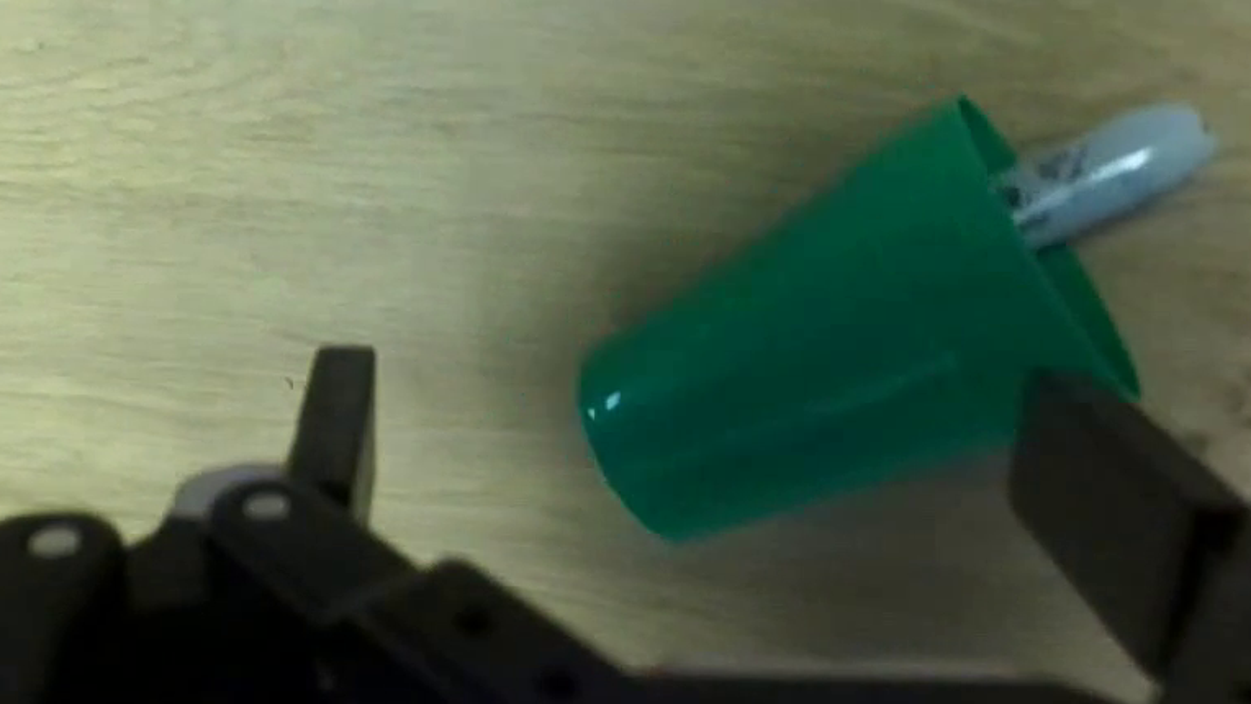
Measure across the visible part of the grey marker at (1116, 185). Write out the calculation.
Real span ≈ 2.1 cm
Opposite edges: (1092, 130), (1130, 216)
Span in the image = sqrt((1130 - 1092)^2 + (216 - 130)^2) = 94 px
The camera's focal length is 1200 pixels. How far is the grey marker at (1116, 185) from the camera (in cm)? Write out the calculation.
Depth = focal length * real span / span in the image = 1200 * 2.1 / 94 = 26.8 cm
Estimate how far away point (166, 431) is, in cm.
36.4
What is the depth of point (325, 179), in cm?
32.0
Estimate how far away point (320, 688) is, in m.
0.10
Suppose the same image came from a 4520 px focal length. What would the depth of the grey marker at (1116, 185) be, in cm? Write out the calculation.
Depth = focal length * real span / span in the image = 4520 * 2.1 / 94 = 101.0 cm
